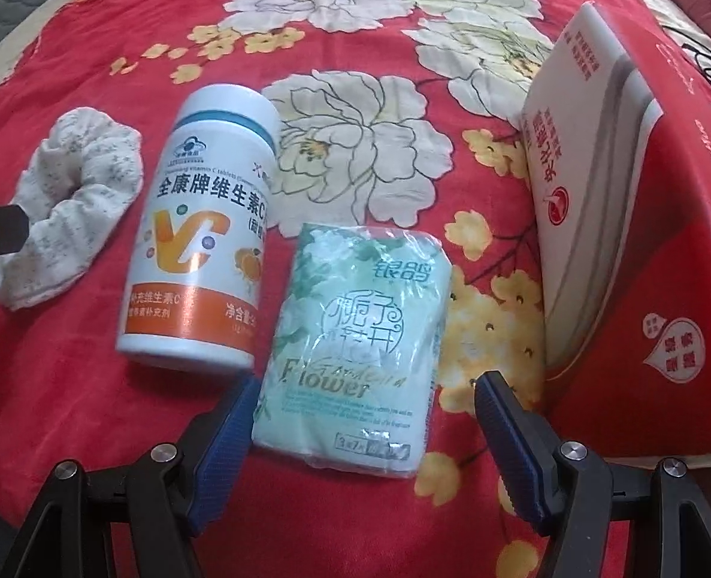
What distance separates the spot at (419, 41) from the camera?
19.9 centimetres
how far between the spot at (542, 357) and the pale green tissue pack at (358, 342)
7.8 centimetres
Can you measure the spot at (419, 41) to the white vitamin bottle at (206, 235)?
19.1 centimetres
Measure how far the spot at (378, 401) and the spot at (275, 368) are from each other.
3.1 centimetres
is the camera less than 6 centimetres away from the white vitamin bottle at (206, 235)
No
Does the pale green tissue pack at (358, 342) appear closer to the camera than the spot at (542, 357) in this picture?
Yes
